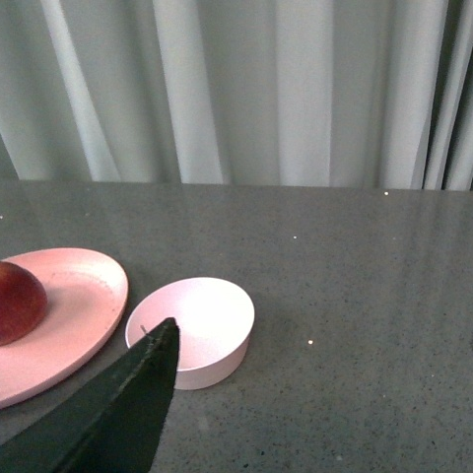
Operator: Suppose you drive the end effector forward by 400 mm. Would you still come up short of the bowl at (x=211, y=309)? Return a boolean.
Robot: false
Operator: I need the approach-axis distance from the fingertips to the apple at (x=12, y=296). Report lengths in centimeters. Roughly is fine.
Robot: 23 cm
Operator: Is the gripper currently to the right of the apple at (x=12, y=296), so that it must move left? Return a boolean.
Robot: true
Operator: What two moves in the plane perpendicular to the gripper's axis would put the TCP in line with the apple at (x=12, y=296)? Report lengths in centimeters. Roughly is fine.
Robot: left by 29 cm, down by 17 cm
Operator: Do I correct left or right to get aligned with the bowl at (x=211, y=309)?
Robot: left
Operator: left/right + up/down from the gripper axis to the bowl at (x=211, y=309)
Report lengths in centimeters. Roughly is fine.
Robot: left by 10 cm, down by 21 cm
